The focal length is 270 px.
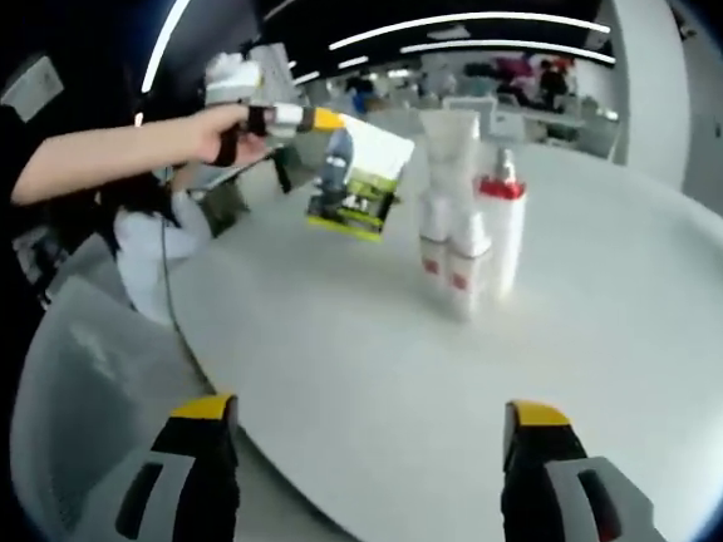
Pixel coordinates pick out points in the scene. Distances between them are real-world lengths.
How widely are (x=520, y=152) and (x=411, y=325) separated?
0.763 meters

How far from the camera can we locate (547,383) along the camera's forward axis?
0.172 meters

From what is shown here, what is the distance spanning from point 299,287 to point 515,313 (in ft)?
0.865

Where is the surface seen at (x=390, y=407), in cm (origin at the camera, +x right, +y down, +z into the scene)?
(2.4, 11.0, 19.5)

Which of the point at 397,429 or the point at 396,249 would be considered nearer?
the point at 397,429

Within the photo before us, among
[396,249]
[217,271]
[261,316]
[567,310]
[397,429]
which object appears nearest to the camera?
[397,429]

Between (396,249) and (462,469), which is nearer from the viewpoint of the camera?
(462,469)

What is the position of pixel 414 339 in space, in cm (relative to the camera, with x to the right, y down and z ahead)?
(5.1, 6.5, 24.5)

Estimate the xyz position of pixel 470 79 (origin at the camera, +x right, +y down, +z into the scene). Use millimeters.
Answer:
(1856, -3333, 3450)

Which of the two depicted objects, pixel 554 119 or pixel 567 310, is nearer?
pixel 567 310

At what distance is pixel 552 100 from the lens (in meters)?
2.389

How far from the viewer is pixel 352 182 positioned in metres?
0.330

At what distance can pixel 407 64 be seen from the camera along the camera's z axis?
366.7 cm

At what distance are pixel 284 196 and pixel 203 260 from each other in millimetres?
294

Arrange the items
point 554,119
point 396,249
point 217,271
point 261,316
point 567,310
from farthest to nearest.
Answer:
point 554,119 > point 217,271 > point 396,249 > point 261,316 > point 567,310

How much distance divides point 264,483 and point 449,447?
15.6 cm

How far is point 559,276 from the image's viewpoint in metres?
0.261

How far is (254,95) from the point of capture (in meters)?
0.250

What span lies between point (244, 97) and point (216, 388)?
0.330 metres

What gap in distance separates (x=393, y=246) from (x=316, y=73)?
526.6 cm

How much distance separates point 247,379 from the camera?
0.792ft

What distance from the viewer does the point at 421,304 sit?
279 mm

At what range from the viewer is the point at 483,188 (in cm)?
20.1
